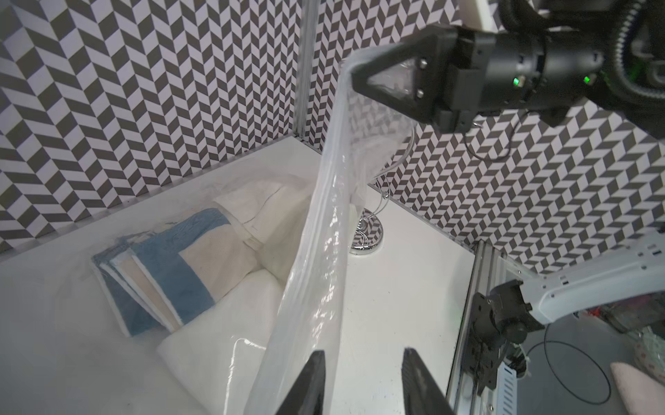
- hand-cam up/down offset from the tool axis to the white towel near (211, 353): 23.7 cm down
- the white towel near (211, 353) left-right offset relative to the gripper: 20.3 cm to the left
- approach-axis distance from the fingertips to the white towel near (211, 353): 16.1 cm
